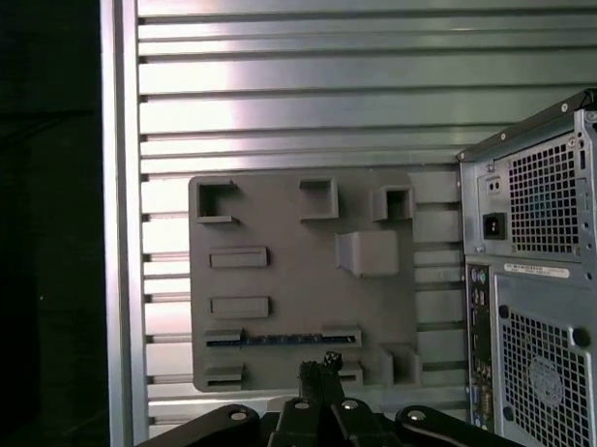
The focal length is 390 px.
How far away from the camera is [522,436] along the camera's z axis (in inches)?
11.39

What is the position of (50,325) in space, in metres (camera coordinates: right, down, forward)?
(-0.756, 0.312, 1.146)

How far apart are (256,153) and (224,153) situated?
0.104ft

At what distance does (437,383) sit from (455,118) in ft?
0.87

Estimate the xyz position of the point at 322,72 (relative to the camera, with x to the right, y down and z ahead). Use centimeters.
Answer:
(2.4, -15.2, 38.7)

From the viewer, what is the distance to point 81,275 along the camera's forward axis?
115.6 cm

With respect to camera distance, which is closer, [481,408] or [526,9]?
[481,408]

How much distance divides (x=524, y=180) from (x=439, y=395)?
0.22 metres

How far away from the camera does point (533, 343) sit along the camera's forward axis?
27.3 cm

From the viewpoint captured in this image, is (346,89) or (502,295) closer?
(502,295)

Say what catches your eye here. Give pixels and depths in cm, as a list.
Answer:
- grey fixture plate (277, 281): 36.9 cm

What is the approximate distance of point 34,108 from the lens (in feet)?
3.90

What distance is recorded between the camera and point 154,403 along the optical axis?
0.37 m

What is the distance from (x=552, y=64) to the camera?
396mm

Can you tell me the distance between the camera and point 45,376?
1139mm

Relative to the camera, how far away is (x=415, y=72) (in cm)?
39.0

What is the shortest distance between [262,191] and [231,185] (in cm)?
3.6
